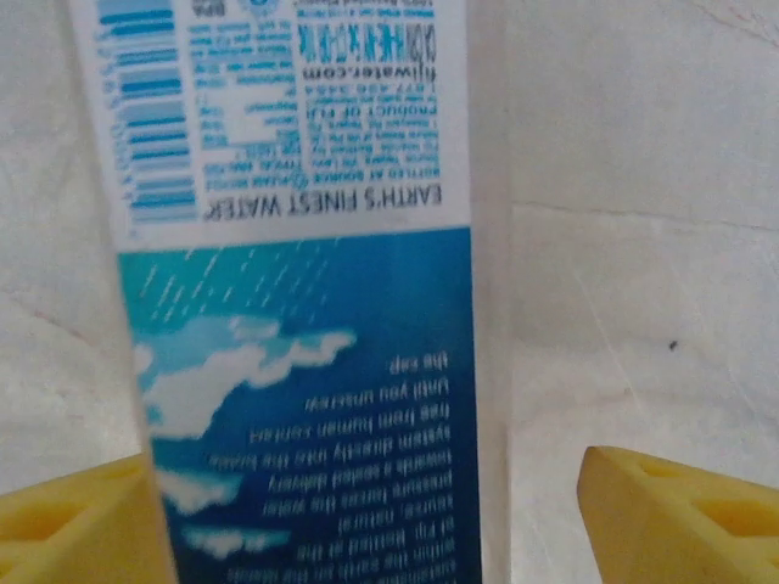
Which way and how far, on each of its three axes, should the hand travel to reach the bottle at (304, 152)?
left 0.9 centimeters, then up 6.4 centimeters, then back 1.7 centimeters
